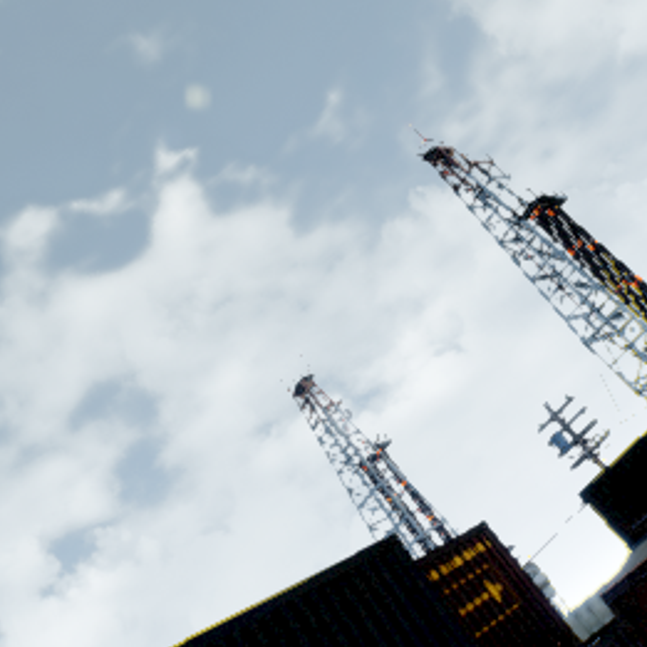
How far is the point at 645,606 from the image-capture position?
34.0 ft

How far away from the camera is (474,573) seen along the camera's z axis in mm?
18024

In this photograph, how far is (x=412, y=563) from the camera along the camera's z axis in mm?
13463

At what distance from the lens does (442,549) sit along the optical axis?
59.1 feet

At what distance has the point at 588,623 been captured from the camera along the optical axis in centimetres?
5385

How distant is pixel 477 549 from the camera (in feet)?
61.1

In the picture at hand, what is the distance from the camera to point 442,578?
57.2 feet
